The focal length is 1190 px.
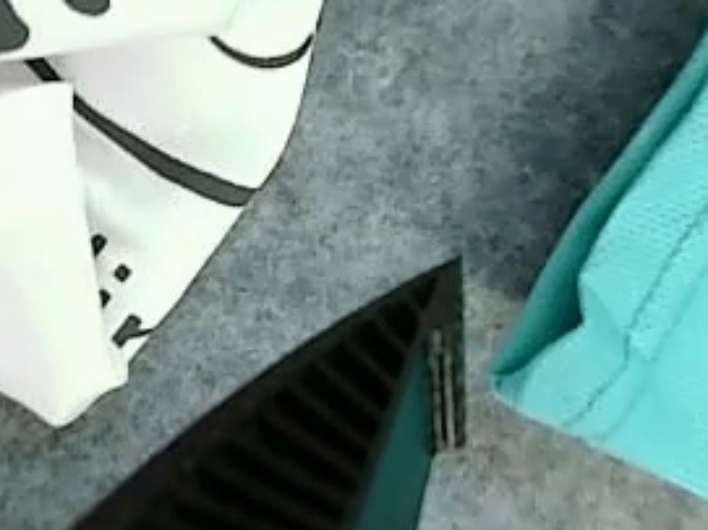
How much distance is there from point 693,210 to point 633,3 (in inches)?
1.51

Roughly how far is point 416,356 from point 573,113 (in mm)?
72

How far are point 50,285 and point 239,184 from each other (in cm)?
2.9

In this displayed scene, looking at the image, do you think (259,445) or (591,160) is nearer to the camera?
(259,445)

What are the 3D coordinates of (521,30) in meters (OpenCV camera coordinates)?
(0.025, -0.035, 0.176)

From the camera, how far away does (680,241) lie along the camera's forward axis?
0.499ft

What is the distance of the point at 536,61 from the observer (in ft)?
0.58

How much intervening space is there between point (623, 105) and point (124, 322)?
79mm

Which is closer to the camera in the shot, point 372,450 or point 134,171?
point 372,450

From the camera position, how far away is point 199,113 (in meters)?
0.17

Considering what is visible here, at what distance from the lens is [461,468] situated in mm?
198

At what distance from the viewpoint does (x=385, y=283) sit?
192 millimetres

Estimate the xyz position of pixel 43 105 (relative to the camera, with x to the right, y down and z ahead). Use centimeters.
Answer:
(-4.1, -2.1, 16.2)

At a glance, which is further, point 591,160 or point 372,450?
point 591,160

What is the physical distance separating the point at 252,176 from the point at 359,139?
0.057ft

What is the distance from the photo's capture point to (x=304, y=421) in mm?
109

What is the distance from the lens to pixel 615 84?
17.6cm

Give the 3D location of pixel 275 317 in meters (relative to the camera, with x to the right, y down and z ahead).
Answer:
(-0.012, 0.008, 0.195)

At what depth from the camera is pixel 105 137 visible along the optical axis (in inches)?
6.70

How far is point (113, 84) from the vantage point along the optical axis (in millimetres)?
167
